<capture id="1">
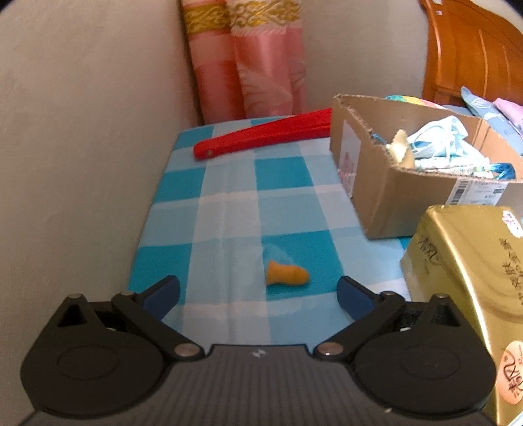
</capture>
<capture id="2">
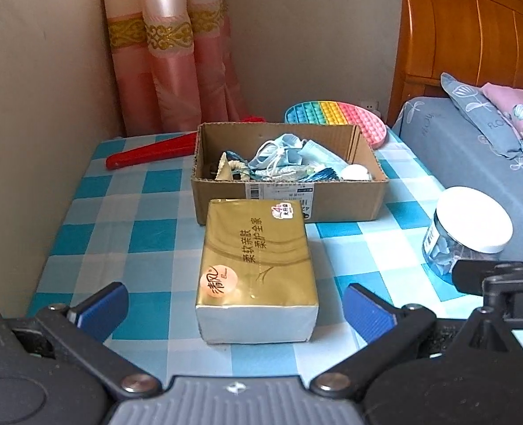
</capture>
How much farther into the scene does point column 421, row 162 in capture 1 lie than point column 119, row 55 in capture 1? 3.6 cm.
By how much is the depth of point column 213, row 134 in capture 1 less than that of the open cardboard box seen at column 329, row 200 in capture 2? 4.9 cm.
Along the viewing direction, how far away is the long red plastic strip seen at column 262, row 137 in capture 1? 28.3 cm.
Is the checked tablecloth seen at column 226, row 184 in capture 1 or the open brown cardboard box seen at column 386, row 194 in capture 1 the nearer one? The open brown cardboard box.
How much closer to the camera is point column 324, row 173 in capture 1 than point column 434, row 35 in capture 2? 69.9 cm.
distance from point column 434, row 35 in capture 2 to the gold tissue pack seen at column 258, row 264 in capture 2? 114.2 cm.
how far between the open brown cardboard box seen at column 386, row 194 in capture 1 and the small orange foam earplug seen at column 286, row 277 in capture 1 8.4 cm.
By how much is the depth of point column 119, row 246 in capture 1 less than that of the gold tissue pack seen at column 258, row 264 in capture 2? 9.9 cm.
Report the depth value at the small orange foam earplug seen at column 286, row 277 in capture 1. 15.2 cm.
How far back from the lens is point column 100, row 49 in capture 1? 12.7 cm.
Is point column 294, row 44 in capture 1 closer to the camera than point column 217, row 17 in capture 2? Yes.
